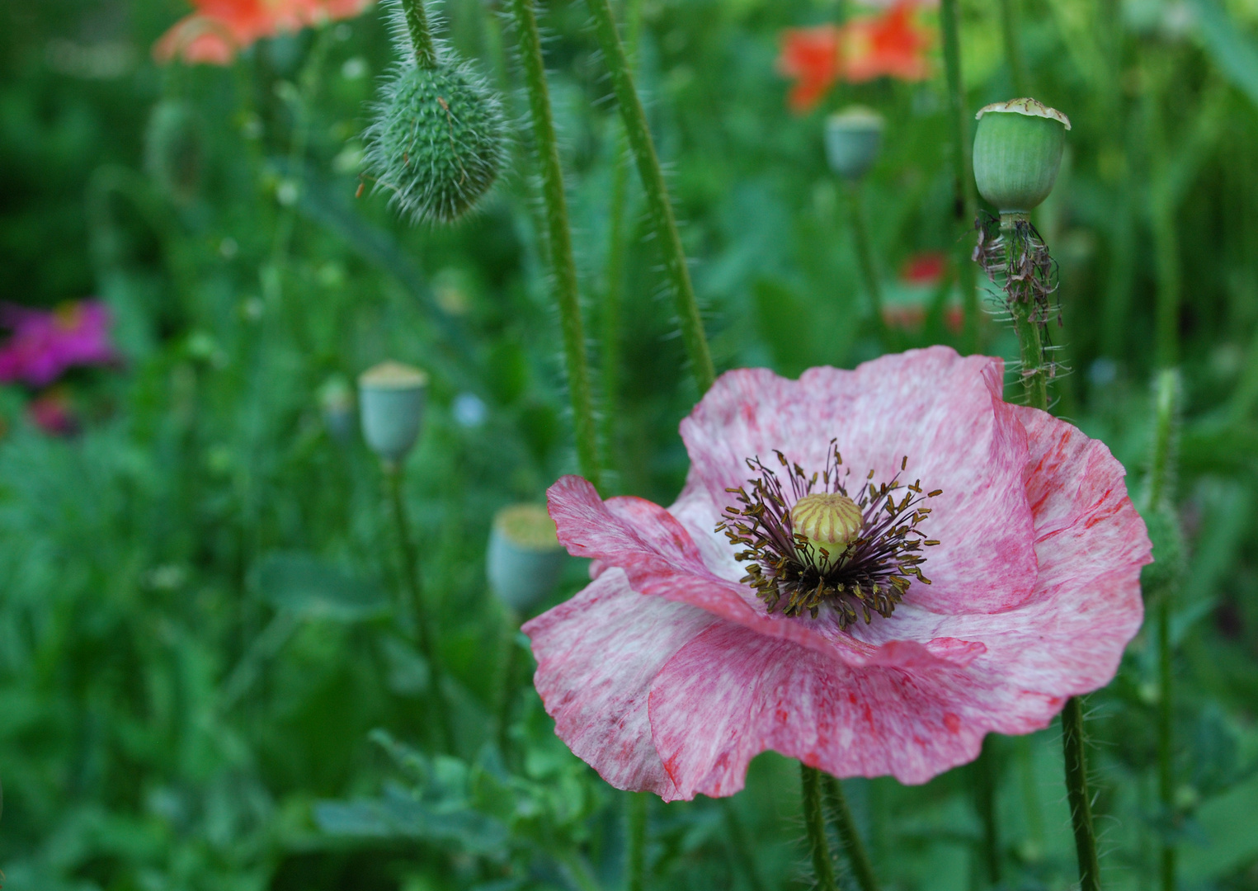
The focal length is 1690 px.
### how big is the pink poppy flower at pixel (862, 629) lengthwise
7.4 centimeters

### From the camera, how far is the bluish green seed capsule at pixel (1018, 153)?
19.2 centimeters

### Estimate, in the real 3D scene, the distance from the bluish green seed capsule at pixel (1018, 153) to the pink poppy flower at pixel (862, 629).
6.5 centimeters

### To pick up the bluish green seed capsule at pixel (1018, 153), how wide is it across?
1.0 centimeters

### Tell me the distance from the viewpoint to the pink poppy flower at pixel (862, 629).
21.9 centimeters

